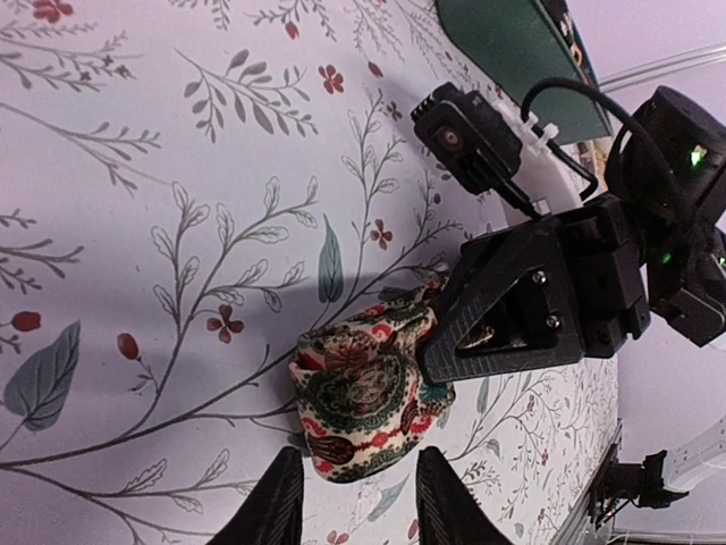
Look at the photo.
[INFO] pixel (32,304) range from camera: 7.8 centimetres
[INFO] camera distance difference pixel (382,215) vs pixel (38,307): 10.4 centimetres
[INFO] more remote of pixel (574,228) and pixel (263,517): pixel (574,228)
